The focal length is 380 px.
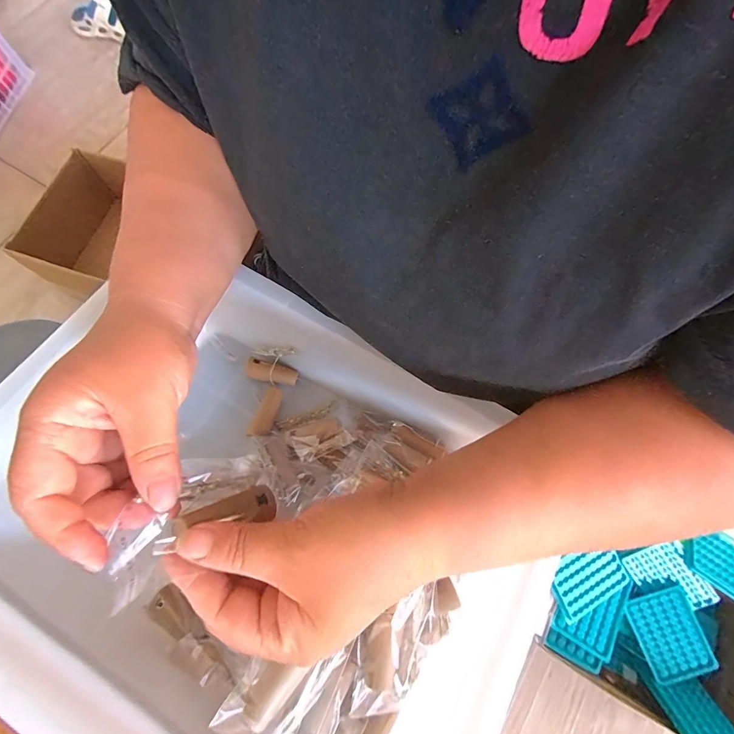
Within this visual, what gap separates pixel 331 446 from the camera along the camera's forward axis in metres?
0.326

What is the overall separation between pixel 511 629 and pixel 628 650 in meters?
0.604

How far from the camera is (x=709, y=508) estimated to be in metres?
0.191

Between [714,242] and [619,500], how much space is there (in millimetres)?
122

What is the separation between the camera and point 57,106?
111.5 cm

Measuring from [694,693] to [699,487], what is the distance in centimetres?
67.3

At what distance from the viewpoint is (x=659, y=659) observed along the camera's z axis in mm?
595

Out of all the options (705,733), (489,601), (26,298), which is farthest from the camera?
(26,298)

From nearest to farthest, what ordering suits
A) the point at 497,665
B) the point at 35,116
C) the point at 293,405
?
the point at 497,665
the point at 293,405
the point at 35,116

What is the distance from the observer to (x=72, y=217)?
0.862 metres

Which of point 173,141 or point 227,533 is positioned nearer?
point 227,533

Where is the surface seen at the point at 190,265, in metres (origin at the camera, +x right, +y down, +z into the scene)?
(-0.108, -0.062, 0.234)

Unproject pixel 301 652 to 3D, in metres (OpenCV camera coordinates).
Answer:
(-0.028, 0.124, 0.165)

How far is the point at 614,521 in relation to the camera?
0.613 feet

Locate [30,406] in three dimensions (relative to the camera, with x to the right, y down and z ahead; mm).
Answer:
(-154, 18, 175)

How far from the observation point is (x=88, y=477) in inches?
7.49

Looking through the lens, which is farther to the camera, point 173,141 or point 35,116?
point 35,116

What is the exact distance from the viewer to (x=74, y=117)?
42.36 inches

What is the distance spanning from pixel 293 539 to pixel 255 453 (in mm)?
174

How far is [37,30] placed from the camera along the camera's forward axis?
1.197 meters

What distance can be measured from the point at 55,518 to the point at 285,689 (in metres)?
0.157

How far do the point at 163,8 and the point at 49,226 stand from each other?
85.0 cm

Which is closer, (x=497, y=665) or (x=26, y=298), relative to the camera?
(x=497, y=665)
